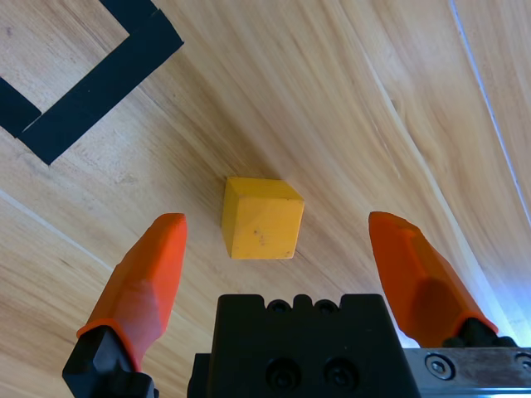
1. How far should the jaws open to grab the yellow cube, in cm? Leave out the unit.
5.2
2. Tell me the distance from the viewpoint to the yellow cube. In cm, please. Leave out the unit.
18.7
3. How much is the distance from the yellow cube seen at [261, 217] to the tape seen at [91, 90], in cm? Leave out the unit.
11.6
